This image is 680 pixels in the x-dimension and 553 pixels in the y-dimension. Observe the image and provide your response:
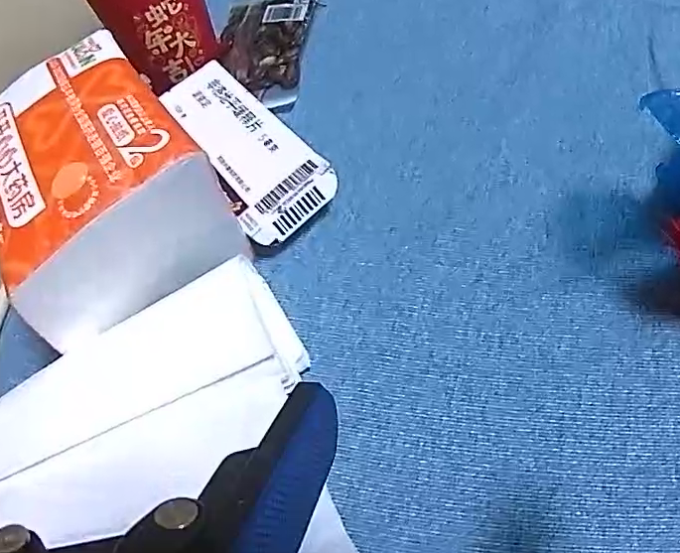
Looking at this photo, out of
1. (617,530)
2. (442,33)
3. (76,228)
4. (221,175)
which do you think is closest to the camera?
(617,530)

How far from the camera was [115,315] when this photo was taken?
0.217m

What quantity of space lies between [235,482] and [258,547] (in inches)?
0.48

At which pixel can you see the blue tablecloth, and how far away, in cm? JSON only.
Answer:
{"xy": [530, 31], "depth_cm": 28.9}

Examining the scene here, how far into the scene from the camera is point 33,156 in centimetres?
21.4

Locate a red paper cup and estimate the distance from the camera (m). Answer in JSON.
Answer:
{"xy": [153, 11], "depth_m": 0.287}

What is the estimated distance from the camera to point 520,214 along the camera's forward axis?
23.3cm

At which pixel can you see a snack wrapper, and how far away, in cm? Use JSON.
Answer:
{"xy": [267, 46], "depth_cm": 32.0}

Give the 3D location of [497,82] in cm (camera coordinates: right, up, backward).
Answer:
(7.3, 9.3, -27.4)

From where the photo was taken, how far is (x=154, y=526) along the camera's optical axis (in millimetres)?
82

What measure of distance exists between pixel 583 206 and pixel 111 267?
0.181 metres

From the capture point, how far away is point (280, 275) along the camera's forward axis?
0.250 metres

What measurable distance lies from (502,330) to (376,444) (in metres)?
0.061

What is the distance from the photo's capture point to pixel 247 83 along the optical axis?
31.2cm

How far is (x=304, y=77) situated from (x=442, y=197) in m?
0.115

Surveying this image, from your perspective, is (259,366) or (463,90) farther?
(463,90)

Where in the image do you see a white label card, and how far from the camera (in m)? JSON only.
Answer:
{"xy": [257, 150], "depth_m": 0.265}

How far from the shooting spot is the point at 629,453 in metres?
0.176

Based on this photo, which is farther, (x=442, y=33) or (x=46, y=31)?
(x=46, y=31)

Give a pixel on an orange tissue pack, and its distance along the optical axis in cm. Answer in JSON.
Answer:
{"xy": [83, 170], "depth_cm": 20.2}

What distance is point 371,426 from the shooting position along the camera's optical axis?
8.16 inches

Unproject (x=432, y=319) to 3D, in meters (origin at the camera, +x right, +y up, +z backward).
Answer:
(0.034, -0.016, -0.222)
